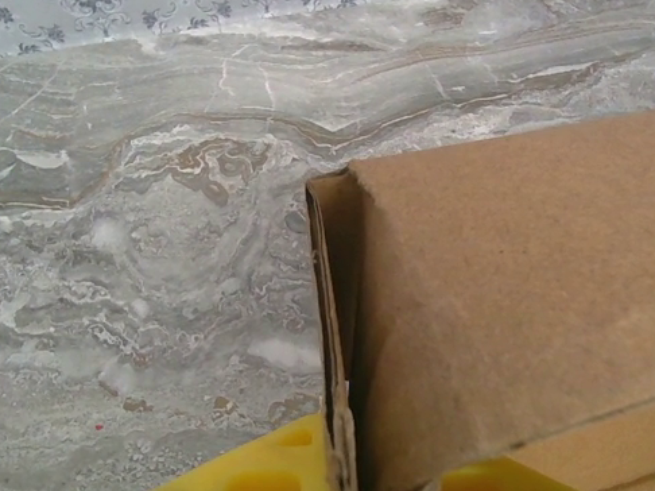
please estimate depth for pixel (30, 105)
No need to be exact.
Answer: Around 32 cm.
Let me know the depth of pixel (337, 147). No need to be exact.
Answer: It's roughly 30 cm from the lens.
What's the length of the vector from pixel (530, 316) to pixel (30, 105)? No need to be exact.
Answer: Looks like 34 cm.
